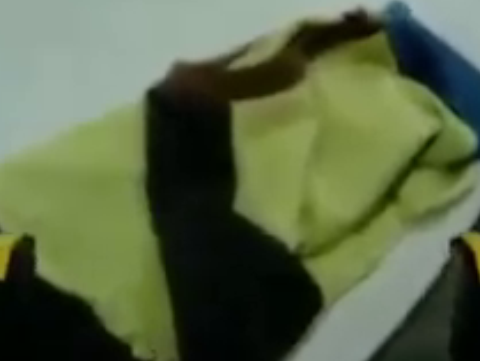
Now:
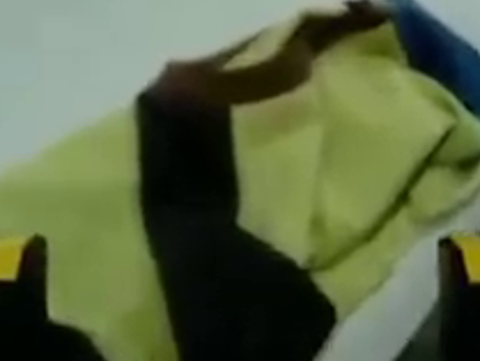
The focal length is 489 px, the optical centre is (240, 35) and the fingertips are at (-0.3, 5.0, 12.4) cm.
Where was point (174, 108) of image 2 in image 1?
[182, 104]
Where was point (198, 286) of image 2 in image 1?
[195, 264]
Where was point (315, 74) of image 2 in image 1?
[309, 77]
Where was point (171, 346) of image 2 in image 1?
[168, 317]
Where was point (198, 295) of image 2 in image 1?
[195, 273]
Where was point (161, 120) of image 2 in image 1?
[168, 114]
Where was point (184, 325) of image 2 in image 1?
[181, 299]
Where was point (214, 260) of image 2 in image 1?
[212, 241]
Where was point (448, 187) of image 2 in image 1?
[436, 187]
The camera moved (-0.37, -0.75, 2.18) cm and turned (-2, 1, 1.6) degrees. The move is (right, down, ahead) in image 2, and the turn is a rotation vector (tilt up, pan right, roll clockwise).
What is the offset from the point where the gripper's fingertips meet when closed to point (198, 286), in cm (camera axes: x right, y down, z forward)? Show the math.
In image 1: (195, 264)
Lens distortion: too large to triangulate
Estimated depth ≈ 17.5 cm
Right of the camera ≈ -1.6 cm
Down from the camera ≈ 9.9 cm
Offset = (right, down, depth) - fingertips = (-1.6, 9.9, 17.5) - (-0.3, 5.0, 12.4) = (-1.3, 4.9, 5.1) cm
Between the fingers? no
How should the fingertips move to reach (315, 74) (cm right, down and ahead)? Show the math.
In image 1: (309, 77)
Lens distortion: small
With the camera's turn undone = (309, 77) rotated by (2, -1, -1.6) degrees = (301, 58)
Shift in y = 58 - 74 = -16 px
Pixels from centre = 58 - 35 = 23 px
Depth = (focal length × move down - pixels from centre × move ahead) / shift = (489 × (-0.75) - 23 × 2.18) / (-16) = (-366.75 - 50.14) / (-16) = -416.89 / (-16) = 26.1 cm
Right of the camera = (x - centre x) × depth / focal length = (315 - 240) × 26.1 / 489 = 4.0 cm
Down from the camera = (y - centre y) × depth / focal length = (74 - 35) × 26.1 / 489 = 2.1 cm
Offset = (right, down, depth) - fingertips = (4.0, 2.1, 26.1) - (-0.3, 5.0, 12.4) = (4.3, -2.9, 13.7) cm
Between the fingers? no
